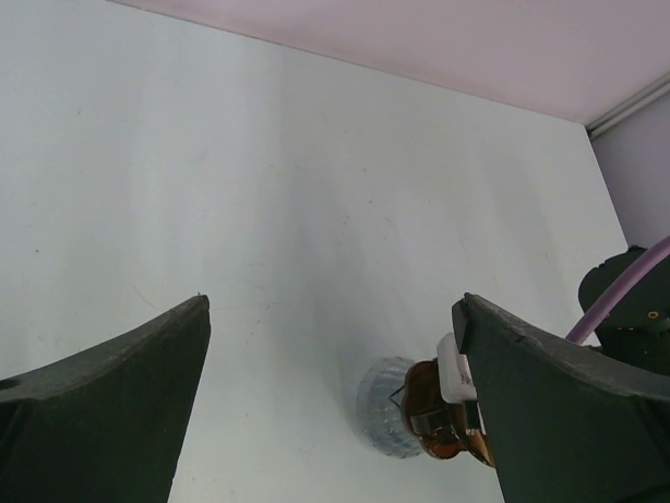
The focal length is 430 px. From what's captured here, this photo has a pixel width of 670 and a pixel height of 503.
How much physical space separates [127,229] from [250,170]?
0.161 m

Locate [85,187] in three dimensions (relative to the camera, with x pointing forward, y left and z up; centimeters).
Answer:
(44.2, 25.9, 6.7)

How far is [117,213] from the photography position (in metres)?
0.446

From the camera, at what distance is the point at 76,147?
45.3 cm

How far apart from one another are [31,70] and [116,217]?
0.190 m

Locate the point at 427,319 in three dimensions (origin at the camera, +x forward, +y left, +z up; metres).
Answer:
(0.565, -0.123, -0.090)

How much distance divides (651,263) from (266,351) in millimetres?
360

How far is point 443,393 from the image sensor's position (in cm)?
26.6

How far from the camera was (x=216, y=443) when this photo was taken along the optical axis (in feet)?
1.344

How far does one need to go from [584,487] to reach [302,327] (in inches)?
16.64

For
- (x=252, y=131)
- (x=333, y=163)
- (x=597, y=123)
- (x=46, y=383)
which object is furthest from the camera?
(x=597, y=123)

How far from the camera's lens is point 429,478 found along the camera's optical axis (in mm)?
488

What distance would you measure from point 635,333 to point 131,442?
0.792 ft

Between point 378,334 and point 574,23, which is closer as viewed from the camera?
point 378,334

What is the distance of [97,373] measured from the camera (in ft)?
0.271

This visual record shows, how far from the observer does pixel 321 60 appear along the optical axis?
2.134 feet

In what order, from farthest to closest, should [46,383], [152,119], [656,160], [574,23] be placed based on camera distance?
1. [656,160]
2. [574,23]
3. [152,119]
4. [46,383]

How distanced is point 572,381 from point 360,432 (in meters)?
0.434

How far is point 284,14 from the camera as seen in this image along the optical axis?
0.591 m

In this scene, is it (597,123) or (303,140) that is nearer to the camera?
(303,140)

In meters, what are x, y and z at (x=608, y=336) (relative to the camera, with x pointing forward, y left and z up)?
(0.231, -0.151, -0.047)

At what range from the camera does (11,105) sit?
1.446 ft

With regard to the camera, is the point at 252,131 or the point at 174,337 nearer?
the point at 174,337
